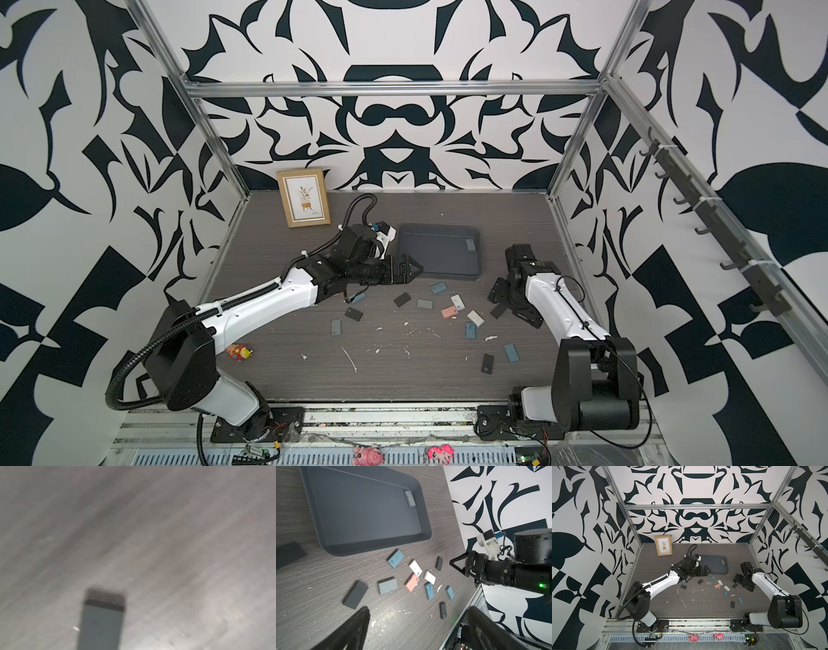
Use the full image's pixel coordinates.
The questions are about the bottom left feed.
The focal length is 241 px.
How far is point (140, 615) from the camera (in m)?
0.150
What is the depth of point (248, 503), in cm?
13.6
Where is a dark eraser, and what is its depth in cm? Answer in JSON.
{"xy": [100, 640], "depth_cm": 14.8}
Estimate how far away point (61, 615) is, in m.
0.150
